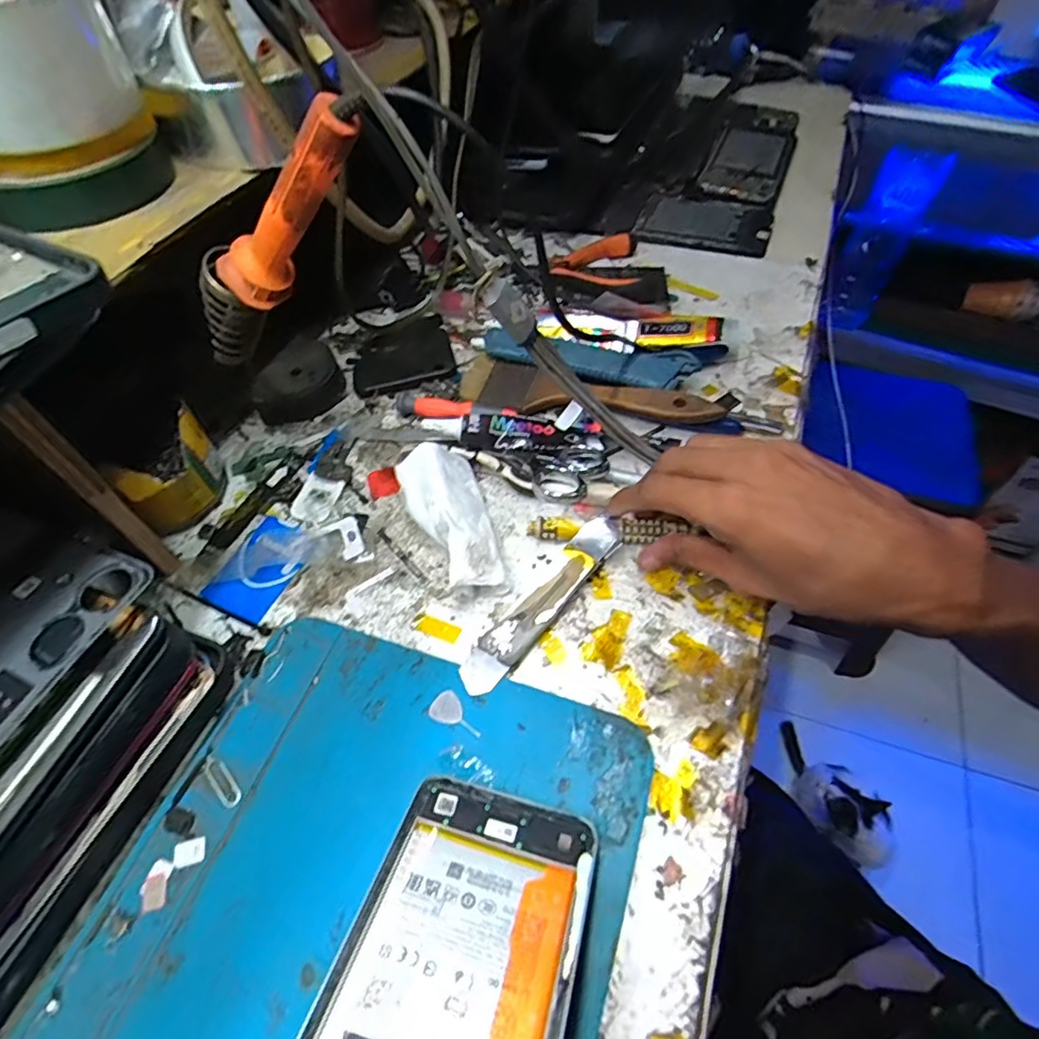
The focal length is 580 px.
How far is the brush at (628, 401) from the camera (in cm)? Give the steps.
Opposite edges: (463, 374), (718, 420)
Physical span across the line of sight ≈ 16.9 cm
Apparent span = √((718 - 463)² + (420 - 374)²) = 259 px
Depth = focal length · physical span / apparent span = 580 · 16.9 / 259 = 37.8 cm
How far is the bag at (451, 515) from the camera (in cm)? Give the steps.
Opposite edges: (420, 443), (478, 587)
Physical span across the line of sight ≈ 8.7 cm
Apparent span = √((478 - 420)² + (587 - 443)²) = 155 px
Depth = focal length · physical span / apparent span = 580 · 8.7 / 155 = 32.6 cm
